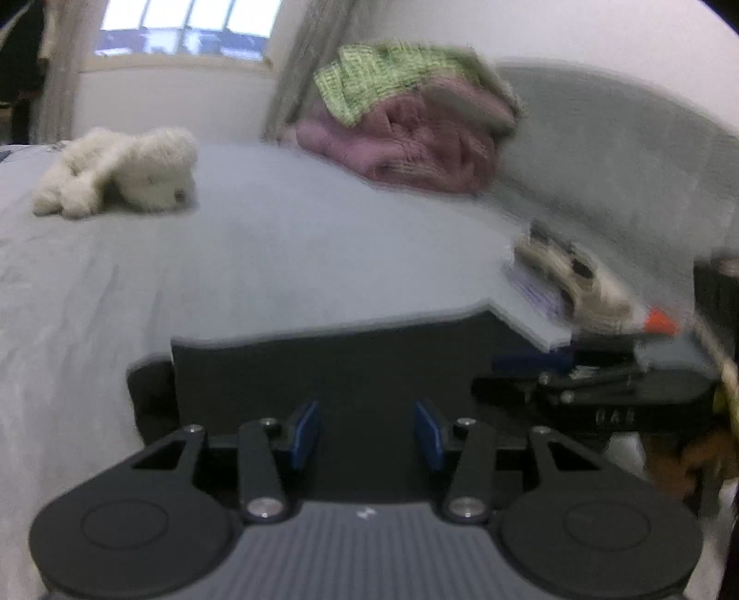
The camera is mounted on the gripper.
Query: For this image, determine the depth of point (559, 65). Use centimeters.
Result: 81.1 centimeters or so.
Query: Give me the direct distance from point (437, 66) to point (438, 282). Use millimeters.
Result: Roughly 844 millimeters.
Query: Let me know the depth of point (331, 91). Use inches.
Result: Roughly 38.1 inches from the viewpoint.
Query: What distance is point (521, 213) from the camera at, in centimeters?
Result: Close to 97.3 centimeters.
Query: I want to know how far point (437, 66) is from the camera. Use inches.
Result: Maybe 31.6 inches.
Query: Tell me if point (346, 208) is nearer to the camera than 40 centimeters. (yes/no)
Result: No.
